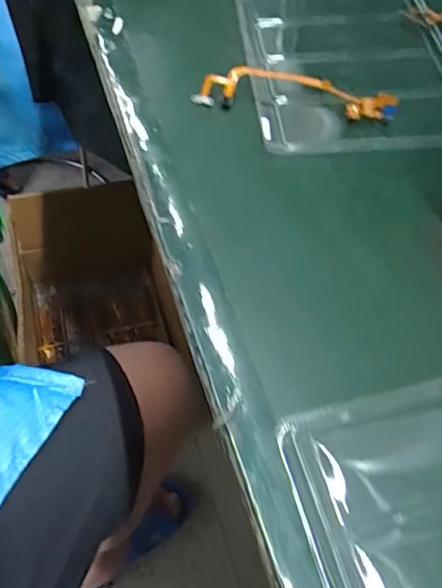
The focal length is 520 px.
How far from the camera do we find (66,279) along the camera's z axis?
97.4 centimetres

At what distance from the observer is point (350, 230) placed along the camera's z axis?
0.315 m

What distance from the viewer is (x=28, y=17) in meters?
0.642

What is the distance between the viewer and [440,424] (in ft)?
0.819

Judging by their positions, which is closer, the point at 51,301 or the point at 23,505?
the point at 23,505

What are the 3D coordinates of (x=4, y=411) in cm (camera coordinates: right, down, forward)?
(-17.2, 9.2, 40.2)

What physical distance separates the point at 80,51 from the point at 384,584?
0.680 meters

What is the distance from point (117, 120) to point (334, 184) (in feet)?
0.462

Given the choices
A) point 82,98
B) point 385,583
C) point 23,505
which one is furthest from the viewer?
point 82,98

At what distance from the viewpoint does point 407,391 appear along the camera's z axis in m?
0.257

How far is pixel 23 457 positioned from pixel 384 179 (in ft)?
1.043

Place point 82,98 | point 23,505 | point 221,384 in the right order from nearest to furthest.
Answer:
point 221,384
point 23,505
point 82,98

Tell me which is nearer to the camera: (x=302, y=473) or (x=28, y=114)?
(x=302, y=473)

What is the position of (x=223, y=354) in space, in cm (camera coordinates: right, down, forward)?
(0.1, 2.9, 25.5)

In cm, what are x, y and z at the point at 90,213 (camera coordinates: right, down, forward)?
(-22.3, -13.8, 87.1)

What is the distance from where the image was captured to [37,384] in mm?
431

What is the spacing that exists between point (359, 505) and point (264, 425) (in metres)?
0.049

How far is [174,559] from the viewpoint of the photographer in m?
0.870

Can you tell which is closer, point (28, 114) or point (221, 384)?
point (221, 384)

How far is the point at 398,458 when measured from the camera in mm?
239

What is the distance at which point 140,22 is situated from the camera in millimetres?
827

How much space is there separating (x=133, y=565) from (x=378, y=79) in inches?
31.20

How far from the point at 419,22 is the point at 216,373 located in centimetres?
32.5
